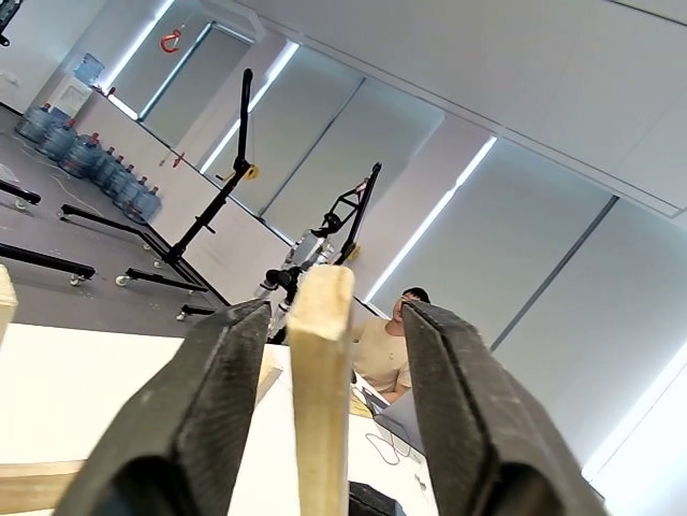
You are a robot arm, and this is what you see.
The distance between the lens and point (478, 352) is 2.6 inches.
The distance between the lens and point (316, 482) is 4.1 inches.
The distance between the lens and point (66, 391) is 15.4 inches.
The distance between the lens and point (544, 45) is 65.2 inches.
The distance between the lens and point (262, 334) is 3.7 inches.
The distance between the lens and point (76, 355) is 17.8 inches.
